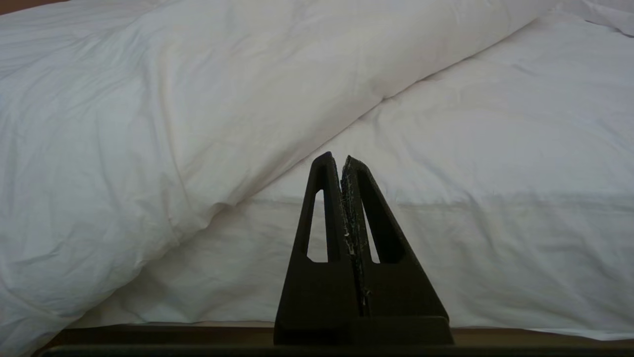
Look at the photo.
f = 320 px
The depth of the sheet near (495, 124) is 412 millimeters.
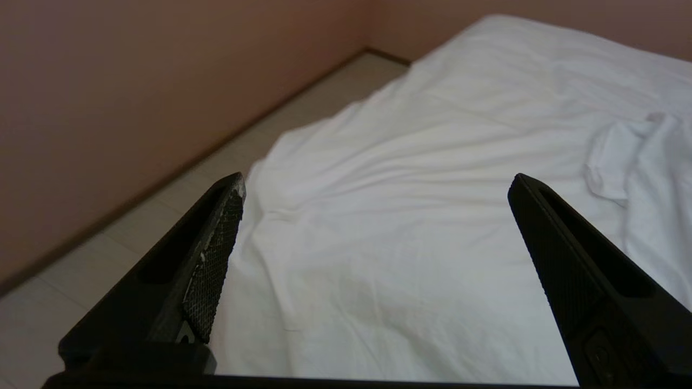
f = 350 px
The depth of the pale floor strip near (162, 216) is 1177 millimeters.
